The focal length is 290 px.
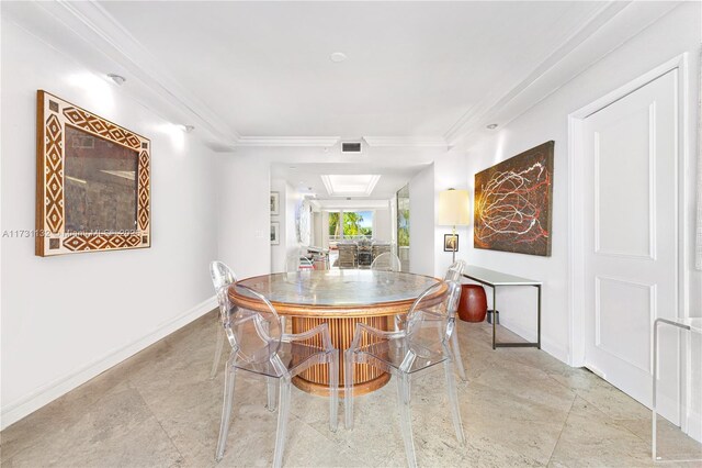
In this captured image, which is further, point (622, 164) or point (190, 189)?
point (190, 189)

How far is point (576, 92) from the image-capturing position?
2408mm

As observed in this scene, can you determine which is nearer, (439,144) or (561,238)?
(561,238)

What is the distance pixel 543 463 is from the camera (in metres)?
1.42

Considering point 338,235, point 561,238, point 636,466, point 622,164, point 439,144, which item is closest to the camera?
point 636,466

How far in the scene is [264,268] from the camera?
180 inches

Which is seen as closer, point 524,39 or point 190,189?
point 524,39

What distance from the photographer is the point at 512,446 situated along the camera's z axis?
60.2 inches

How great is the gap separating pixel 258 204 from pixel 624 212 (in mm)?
4226

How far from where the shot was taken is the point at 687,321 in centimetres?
143

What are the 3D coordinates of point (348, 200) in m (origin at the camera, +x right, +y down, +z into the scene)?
(-0.11, -1.32, 11.45)

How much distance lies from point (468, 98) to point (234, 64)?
2.37 m

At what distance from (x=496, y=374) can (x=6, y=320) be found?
332 centimetres

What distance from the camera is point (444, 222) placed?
411 centimetres

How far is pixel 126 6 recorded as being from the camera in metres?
1.85

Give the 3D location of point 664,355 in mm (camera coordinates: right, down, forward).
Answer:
(1879, 727, 1744)

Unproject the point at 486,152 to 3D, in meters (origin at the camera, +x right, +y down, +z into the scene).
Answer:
(1.80, -1.09, 3.87)

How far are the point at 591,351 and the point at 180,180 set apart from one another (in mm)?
4491

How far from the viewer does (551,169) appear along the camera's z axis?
8.75ft

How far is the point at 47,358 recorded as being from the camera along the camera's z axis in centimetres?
196

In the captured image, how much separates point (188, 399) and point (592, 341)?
10.1 feet

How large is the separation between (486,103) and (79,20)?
11.3ft

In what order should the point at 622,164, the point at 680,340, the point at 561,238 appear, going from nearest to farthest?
the point at 680,340 < the point at 622,164 < the point at 561,238
